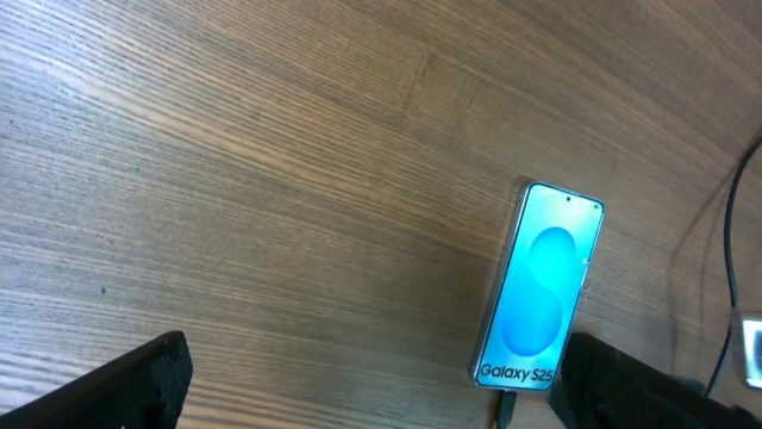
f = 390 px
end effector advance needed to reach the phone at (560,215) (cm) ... 16.8
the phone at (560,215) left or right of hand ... right
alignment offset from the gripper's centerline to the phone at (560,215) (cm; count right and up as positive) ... (12.4, -4.4)
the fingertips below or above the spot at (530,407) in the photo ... above
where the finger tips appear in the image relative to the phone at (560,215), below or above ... below
